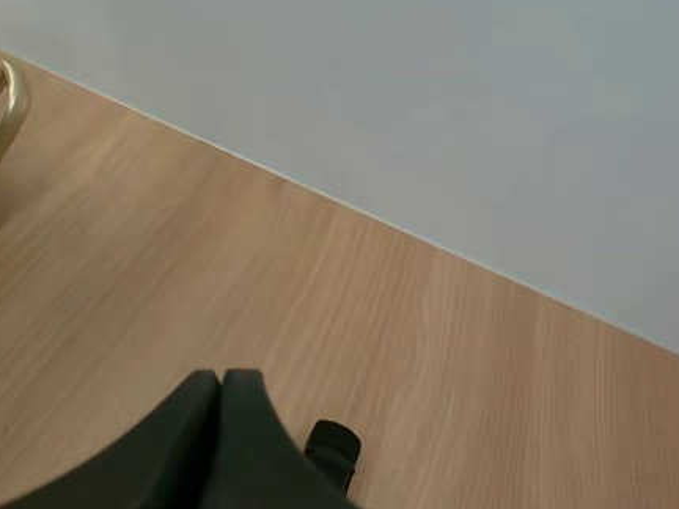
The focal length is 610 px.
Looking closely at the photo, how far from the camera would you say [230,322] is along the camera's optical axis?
1.199ft

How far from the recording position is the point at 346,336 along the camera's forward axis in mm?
387

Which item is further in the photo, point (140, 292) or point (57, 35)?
point (57, 35)

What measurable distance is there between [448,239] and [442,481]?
183 mm

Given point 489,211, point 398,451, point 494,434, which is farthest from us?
point 489,211

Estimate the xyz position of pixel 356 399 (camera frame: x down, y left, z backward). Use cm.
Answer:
(8.4, -0.9, -35.8)

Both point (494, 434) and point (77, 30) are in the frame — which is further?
point (77, 30)

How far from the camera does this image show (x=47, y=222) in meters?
0.37

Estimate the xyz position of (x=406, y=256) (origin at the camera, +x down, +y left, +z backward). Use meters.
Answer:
(0.001, -0.048, -0.452)

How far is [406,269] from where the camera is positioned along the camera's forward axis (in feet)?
1.45

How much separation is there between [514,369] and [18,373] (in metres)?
0.30

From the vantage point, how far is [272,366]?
355 millimetres

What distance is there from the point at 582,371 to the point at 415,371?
12.6 cm

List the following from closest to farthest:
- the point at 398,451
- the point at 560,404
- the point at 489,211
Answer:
the point at 398,451 < the point at 560,404 < the point at 489,211

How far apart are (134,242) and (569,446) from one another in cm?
29.7

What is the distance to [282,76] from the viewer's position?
1.356ft

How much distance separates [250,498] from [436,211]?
0.40 metres

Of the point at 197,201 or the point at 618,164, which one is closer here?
the point at 618,164

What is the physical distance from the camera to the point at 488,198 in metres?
0.43

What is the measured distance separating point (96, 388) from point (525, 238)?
30.1 centimetres

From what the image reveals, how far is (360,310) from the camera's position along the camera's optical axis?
40.4cm

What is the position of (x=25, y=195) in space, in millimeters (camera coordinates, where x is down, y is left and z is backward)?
(-38, 204, -380)

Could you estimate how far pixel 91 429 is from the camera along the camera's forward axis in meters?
0.30
